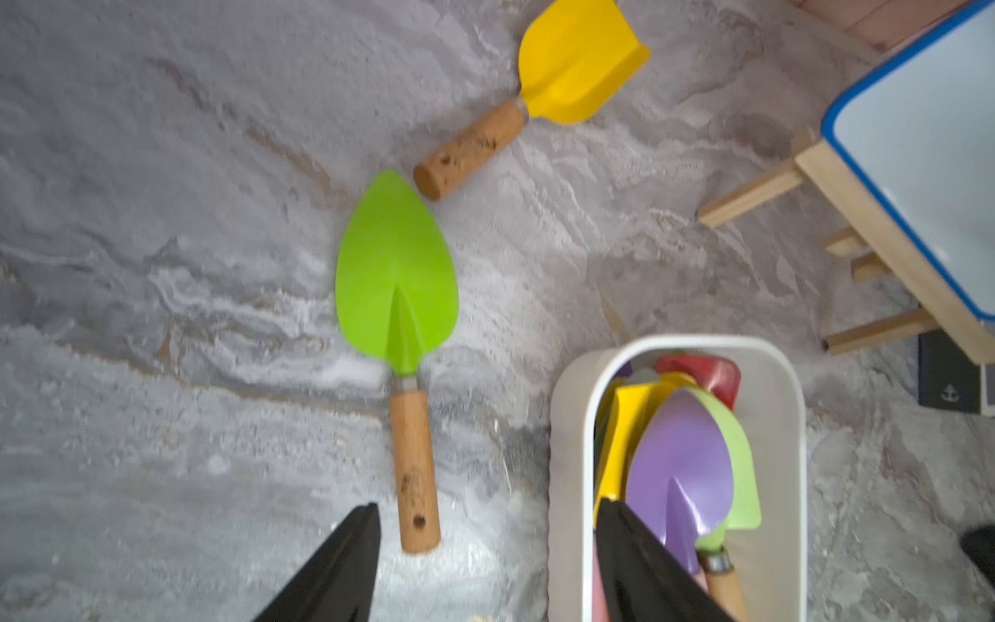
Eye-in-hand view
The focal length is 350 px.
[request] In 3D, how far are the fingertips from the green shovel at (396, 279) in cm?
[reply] 14.1 centimetres.
